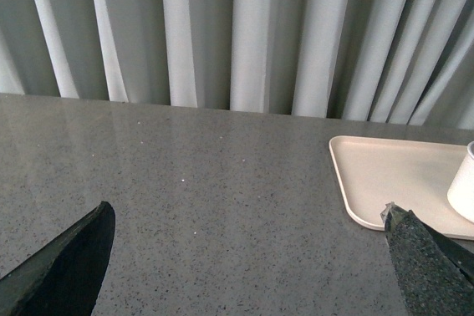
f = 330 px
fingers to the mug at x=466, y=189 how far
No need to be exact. I estimate 43 cm.
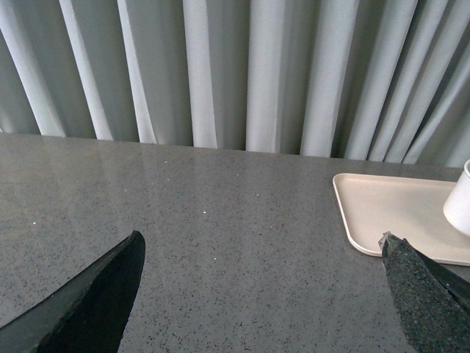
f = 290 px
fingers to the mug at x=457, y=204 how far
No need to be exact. I estimate 41 cm.
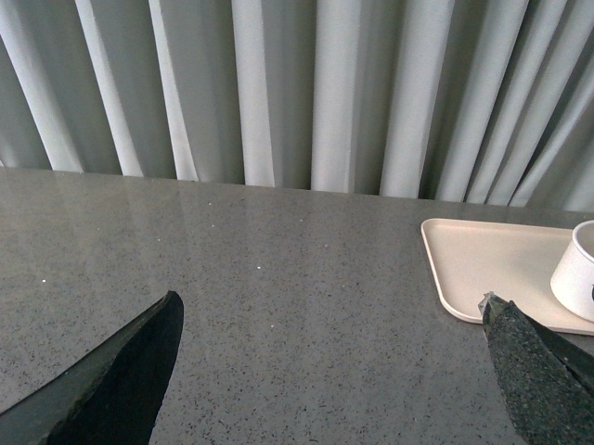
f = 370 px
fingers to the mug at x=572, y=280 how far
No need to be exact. I estimate 43 cm.
